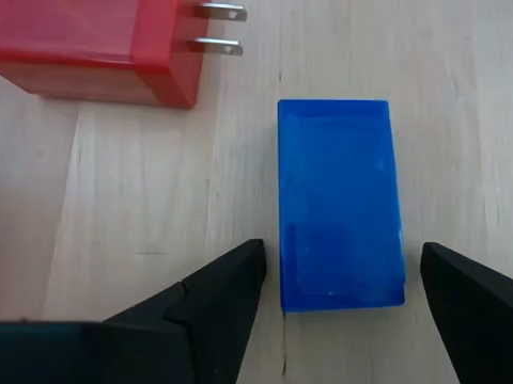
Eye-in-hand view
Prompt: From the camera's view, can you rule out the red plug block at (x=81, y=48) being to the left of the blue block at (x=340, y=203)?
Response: no

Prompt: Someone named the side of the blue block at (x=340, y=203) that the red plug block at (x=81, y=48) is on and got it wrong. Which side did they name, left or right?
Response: right

